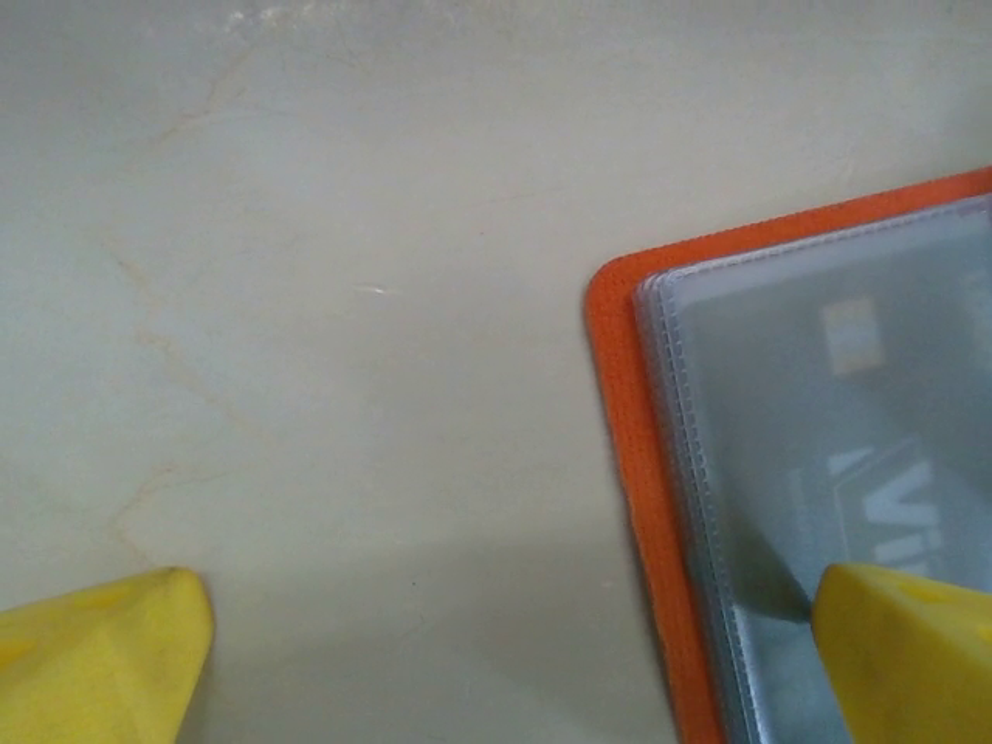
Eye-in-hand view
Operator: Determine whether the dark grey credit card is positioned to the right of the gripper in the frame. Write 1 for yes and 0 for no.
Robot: 1
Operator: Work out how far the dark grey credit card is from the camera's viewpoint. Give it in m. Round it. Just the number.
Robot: 0.10
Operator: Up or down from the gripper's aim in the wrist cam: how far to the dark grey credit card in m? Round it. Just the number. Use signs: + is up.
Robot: 0.03
